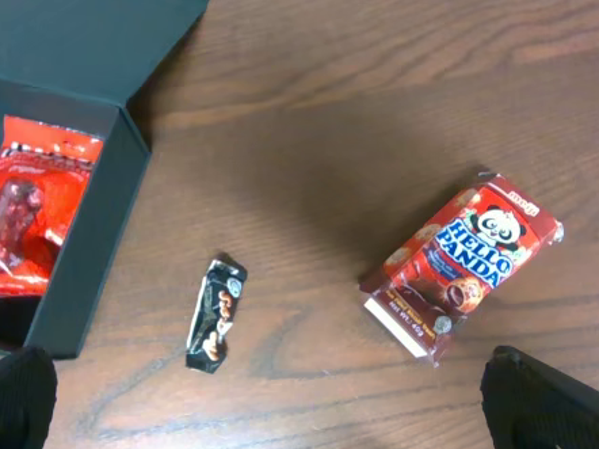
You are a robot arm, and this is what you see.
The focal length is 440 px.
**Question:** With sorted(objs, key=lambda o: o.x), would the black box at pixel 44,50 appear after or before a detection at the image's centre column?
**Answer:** before

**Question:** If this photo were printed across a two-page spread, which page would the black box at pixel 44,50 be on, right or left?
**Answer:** left

